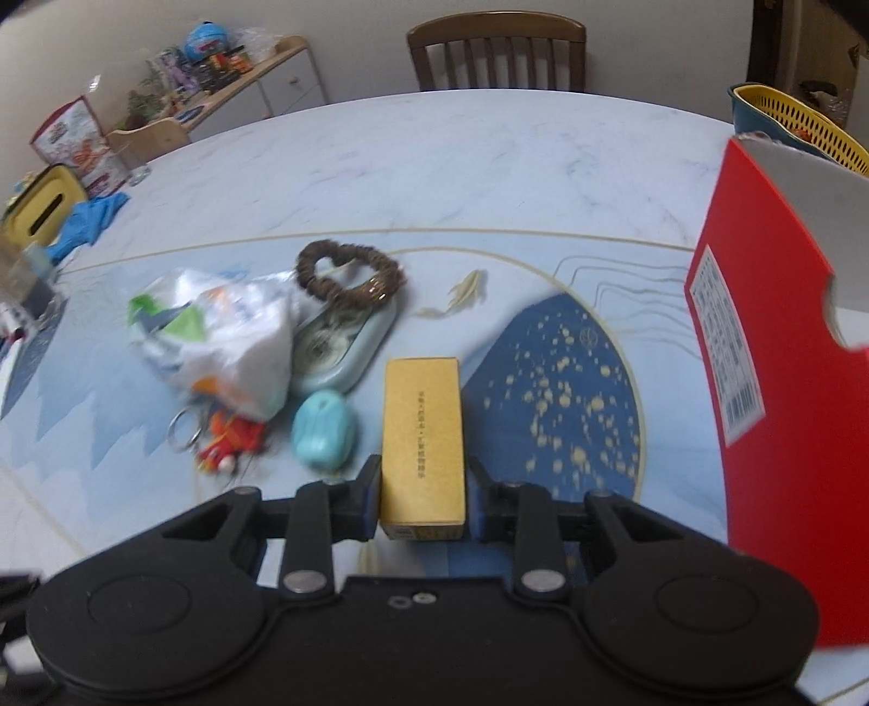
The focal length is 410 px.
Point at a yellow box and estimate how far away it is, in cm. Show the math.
Position in the image: (424, 440)
Edges: (382, 448), (464, 448)
Apparent size = 464 − 382 = 82 px
True size ≈ 2.8 cm
Distance from the camera = focal length × true size ÷ apparent size = 410 × 2.8 ÷ 82 = 14.0 cm
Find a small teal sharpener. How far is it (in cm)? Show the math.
Position in the image: (325, 432)
Edges: (310, 469), (339, 393)
Apparent size = √((339 − 310)² + (469 − 393)²) = 81 px
True size ≈ 4.0 cm
Distance from the camera = focal length × true size ÷ apparent size = 410 × 4.0 ÷ 81 = 20.2 cm
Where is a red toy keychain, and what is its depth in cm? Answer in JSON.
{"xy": [228, 440], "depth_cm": 20.5}
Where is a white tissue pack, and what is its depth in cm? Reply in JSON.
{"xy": [218, 337], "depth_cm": 17.5}
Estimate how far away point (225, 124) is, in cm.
68.3
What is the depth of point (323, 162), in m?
0.38
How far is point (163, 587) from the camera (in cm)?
4.6
